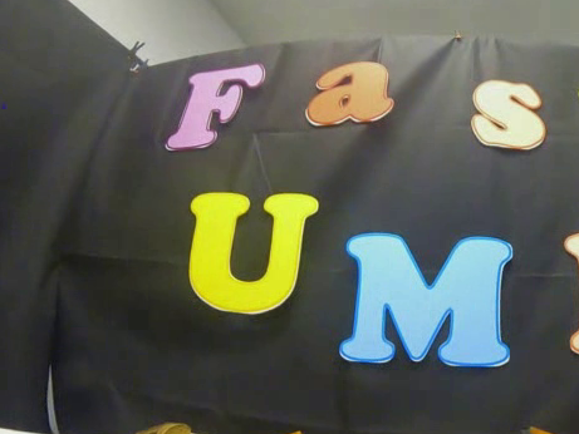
In this image, the depth of the surface at (417, 128) is roughly thirty-seven inches.
In camera coordinates, the surface at (299, 349) has a depth of thirty-two inches.
The camera's distance to the surface at (373, 228) comes out to thirty-four inches.
